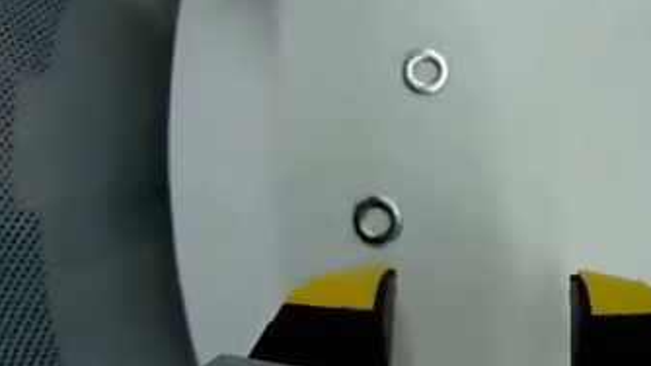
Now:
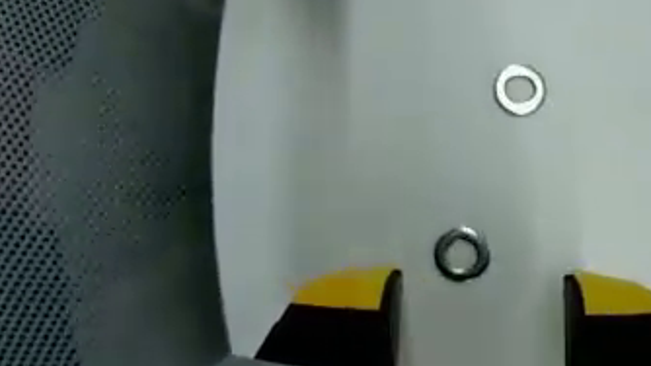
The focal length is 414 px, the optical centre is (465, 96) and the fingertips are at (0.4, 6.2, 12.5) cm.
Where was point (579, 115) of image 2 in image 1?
[489, 93]
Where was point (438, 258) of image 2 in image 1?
[358, 226]
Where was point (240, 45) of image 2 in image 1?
[193, 53]
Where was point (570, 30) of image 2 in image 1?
[474, 16]
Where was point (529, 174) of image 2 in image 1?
[438, 146]
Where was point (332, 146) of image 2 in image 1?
[270, 135]
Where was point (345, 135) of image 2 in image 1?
[280, 123]
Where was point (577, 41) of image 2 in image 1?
[481, 25]
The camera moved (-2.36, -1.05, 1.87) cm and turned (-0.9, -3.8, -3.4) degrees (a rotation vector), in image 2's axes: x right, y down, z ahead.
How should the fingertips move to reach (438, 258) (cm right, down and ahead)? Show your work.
Match in image 1: (358, 226)
Lens distortion: too large to triangulate
Depth ≈ 13.5 cm
Right of the camera ≈ -0.9 cm
Down from the camera ≈ 5.6 cm
Offset = (right, down, depth) − fingertips = (-0.9, 5.6, 13.5) − (0.4, 6.2, 12.5) = (-1.3, -0.6, 1.0) cm
Between the fingers? maybe
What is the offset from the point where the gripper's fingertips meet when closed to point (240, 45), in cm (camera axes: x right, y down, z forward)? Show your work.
Match in image 1: (193, 53)
Lens distortion: too large to triangulate
Depth ≈ 16.1 cm
Right of the camera ≈ -9.8 cm
Down from the camera ≈ -2.2 cm
Offset = (right, down, depth) − fingertips = (-9.8, -2.2, 16.1) − (0.4, 6.2, 12.5) = (-10.2, -8.4, 3.6) cm
Between the fingers? no
